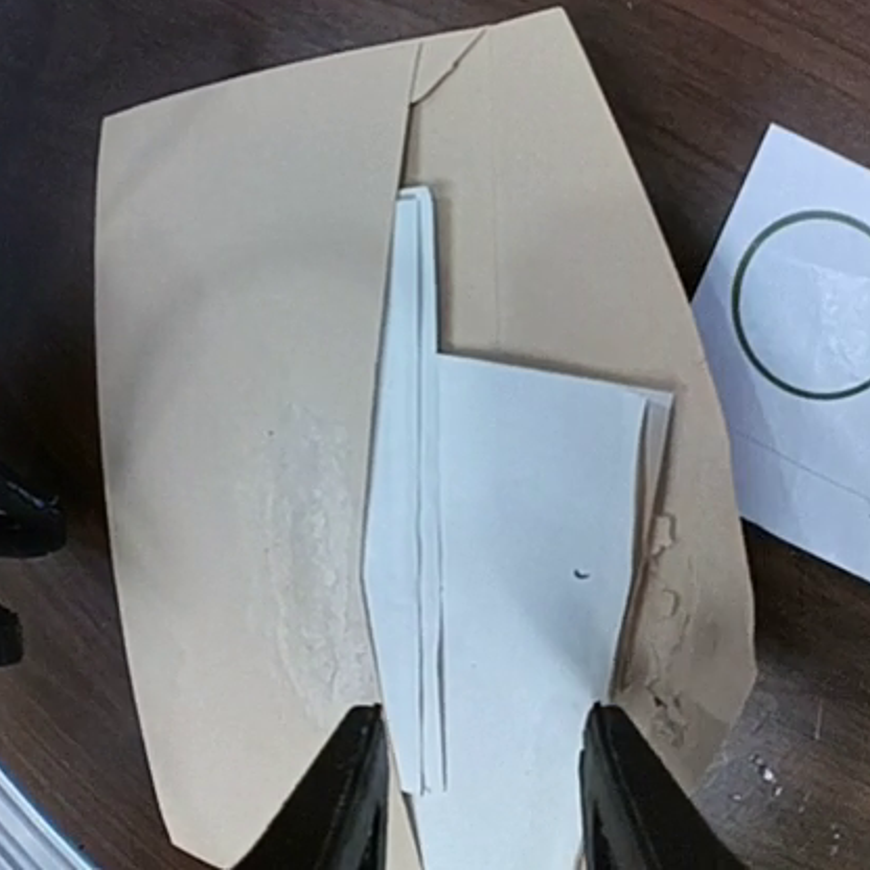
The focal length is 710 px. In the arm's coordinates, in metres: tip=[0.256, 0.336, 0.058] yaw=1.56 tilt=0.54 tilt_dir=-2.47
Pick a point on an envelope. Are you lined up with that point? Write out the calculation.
Envelope: at (245, 191)
Going straight down, the gripper lands at: (541, 665)
Gap right in the image ≈ -0.069 m
Gap up in the image ≈ 0.093 m
Image right, in the arm's axes = (cos(yaw), sin(yaw)) = (cos(1.56), sin(1.56)) = (0.011, 1.000)
Image up, in the arm's axes = (-sin(yaw), cos(yaw)) = (-1.000, 0.011)
Move = gap right × image right + gap up × image up = -0.069 × (0.011, 1.000) + 0.093 × (-1.000, 0.011) = (-0.094, -0.068) m
Goal = tip + move = (0.256, 0.336) + (-0.094, -0.068) = (0.162, 0.268) m
Length of the move = √((-0.094)² + (-0.068)²) = 0.116 m
Lined up (within 0.02 m)? 0.116 ≥ 0.02, so no
